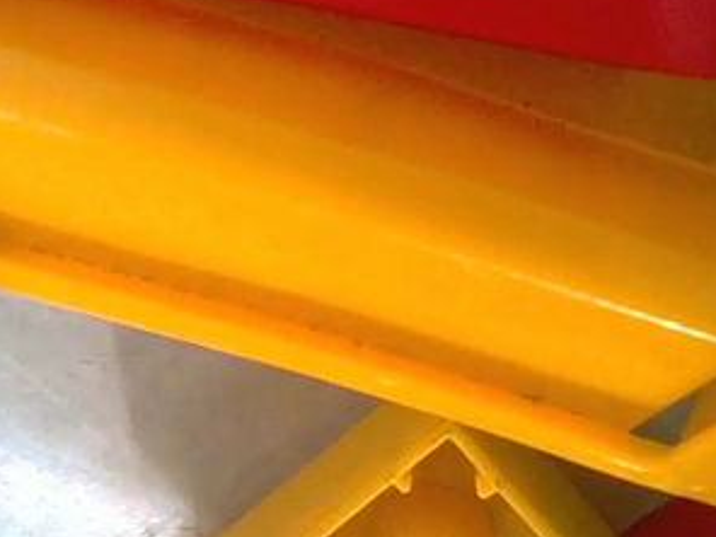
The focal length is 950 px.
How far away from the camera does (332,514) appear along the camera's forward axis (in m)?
0.095

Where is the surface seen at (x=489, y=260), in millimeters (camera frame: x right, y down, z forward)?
(8, -1, 60)

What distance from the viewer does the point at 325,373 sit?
0.073 metres

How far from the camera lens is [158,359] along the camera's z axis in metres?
0.112

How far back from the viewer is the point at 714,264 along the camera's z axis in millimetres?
59

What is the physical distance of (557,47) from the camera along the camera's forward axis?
0.213 feet

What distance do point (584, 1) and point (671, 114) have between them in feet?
0.106

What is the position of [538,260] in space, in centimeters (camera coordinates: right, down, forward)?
(1.1, -0.1, 5.9)

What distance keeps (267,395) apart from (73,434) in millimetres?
24

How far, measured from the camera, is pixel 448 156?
6.2cm

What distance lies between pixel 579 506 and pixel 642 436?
0.036 metres

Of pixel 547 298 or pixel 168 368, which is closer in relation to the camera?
pixel 547 298

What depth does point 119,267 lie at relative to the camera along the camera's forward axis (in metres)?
0.071

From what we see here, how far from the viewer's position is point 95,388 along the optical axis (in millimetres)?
113

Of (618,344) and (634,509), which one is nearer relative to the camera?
(618,344)

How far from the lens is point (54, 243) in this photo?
0.070m

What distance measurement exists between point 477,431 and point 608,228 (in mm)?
38

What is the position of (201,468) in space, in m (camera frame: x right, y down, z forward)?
(-0.018, 0.024, 0.115)

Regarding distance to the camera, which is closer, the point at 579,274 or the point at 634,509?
the point at 579,274
